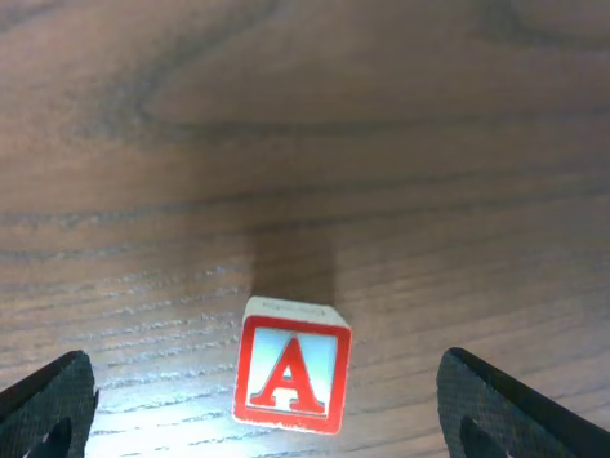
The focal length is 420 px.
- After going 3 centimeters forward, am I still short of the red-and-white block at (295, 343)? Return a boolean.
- False
